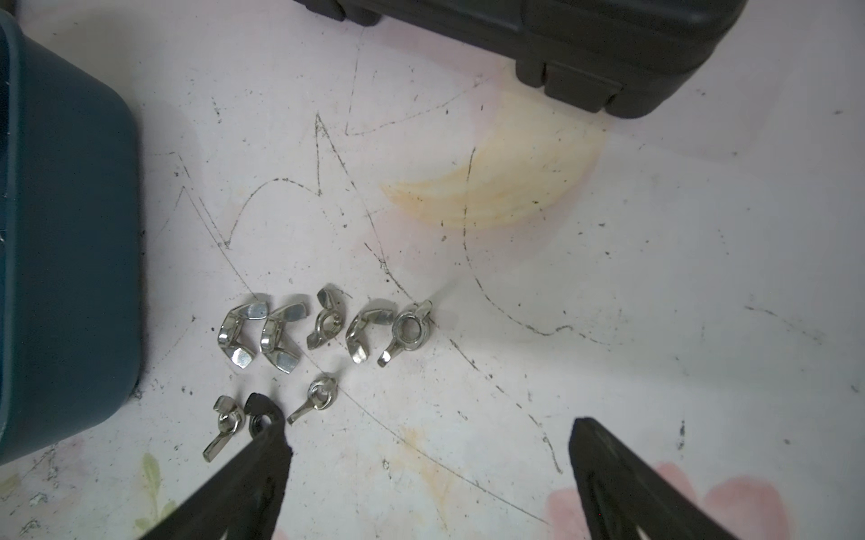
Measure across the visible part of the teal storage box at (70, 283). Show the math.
Actual size ≈ 19.9 cm
Edges: (70, 64), (70, 435)
Size in pixels = 435 − 64 = 371 px
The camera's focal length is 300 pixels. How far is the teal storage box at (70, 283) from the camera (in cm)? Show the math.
Depth = focal length × actual size ÷ size in pixels = 300 × 19.9 ÷ 371 = 16.1 cm
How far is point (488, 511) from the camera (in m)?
0.155
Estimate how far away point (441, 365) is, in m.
0.167
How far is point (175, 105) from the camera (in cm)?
21.7
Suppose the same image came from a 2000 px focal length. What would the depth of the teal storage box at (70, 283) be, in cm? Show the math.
Depth = focal length × actual size ÷ size in pixels = 2000 × 19.9 ÷ 371 = 107.3 cm
